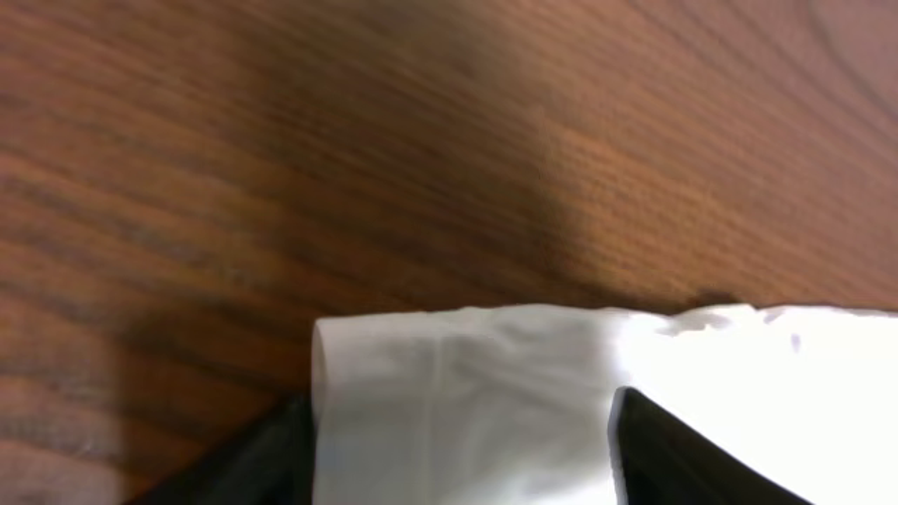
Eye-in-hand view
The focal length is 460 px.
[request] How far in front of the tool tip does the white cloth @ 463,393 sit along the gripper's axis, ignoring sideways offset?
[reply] about 1.1 cm
